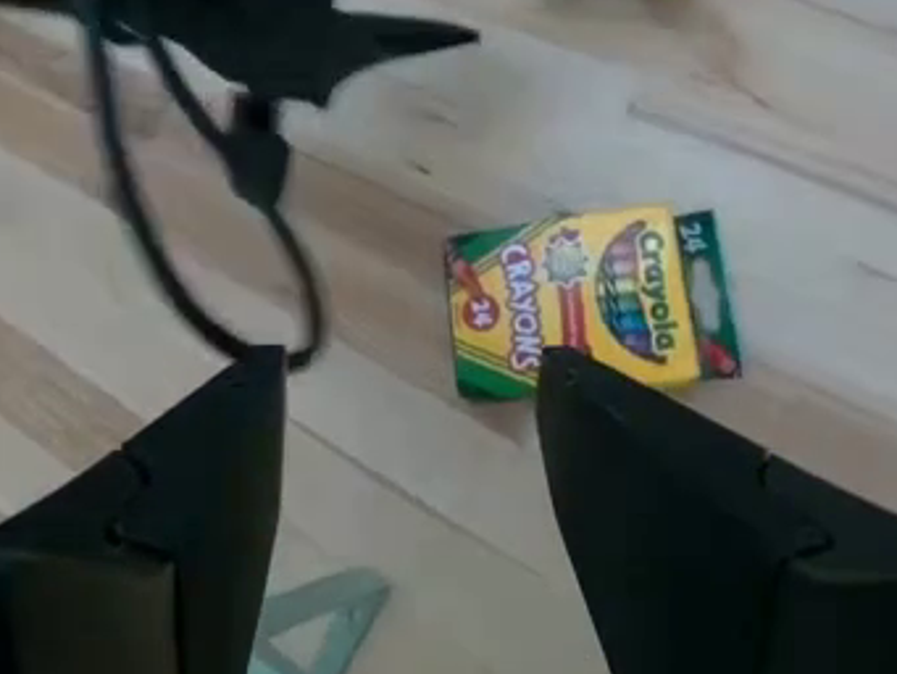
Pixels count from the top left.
1. Is the yellow-orange crayon box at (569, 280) on the gripper's right or left side?
Right
2. What is the forward (approach-axis) distance from the jaw tips to the yellow-orange crayon box?
23.3 centimeters
